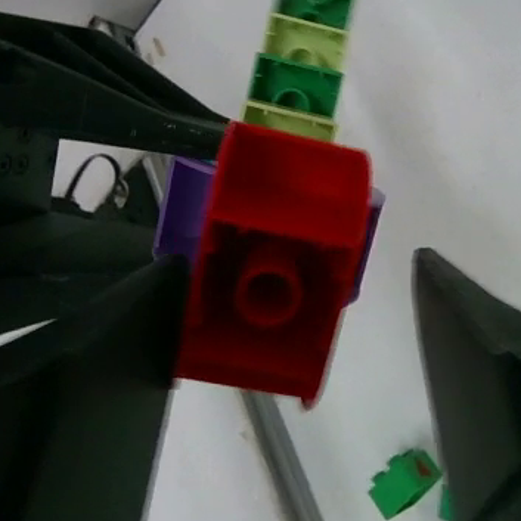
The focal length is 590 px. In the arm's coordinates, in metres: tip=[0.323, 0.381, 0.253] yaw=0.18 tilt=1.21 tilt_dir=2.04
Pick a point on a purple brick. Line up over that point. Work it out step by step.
Purple brick: pixel (182, 216)
Spot straight below the gripper: (301, 262)
Error right in the picture ≈ -0.043 m
Error up in the picture ≈ 0.017 m
Picture right, in the arm's axes = (cos(yaw), sin(yaw)) = (cos(0.18), sin(0.18)) = (0.984, 0.179)
Picture up, in the arm's axes = (-sin(yaw), cos(yaw)) = (-0.179, 0.984)
Move = error right * picture right + error up * picture up = -0.043 * (0.984, 0.179) + 0.017 * (-0.179, 0.984) = (-0.045, 0.009) m
Target = tip + move = (0.323, 0.381) + (-0.045, 0.009) = (0.278, 0.390) m
Distance to move = sqrt((-0.045)^2 + 0.009^2) = 0.046 m
Already lined up (within 0.02 m)? 0.046 >= 0.02, so no
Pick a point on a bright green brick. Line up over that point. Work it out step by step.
Bright green brick: pixel (284, 83)
Spot straight below the gripper: (301, 262)
Error right in the picture ≈ 0.002 m
Error up in the picture ≈ 0.045 m
Picture right, in the arm's axes = (cos(yaw), sin(yaw)) = (cos(0.18), sin(0.18)) = (0.984, 0.179)
Picture up, in the arm's axes = (-sin(yaw), cos(yaw)) = (-0.179, 0.984)
Move = error right * picture right + error up * picture up = 0.002 * (0.984, 0.179) + 0.045 * (-0.179, 0.984) = (-0.006, 0.045) m
Target = tip + move = (0.323, 0.381) + (-0.006, 0.045) = (0.317, 0.426) m
Distance to move = sqrt((-0.006)^2 + 0.045^2) = 0.045 m
Already lined up (within 0.02 m)? 0.045 >= 0.02, so no
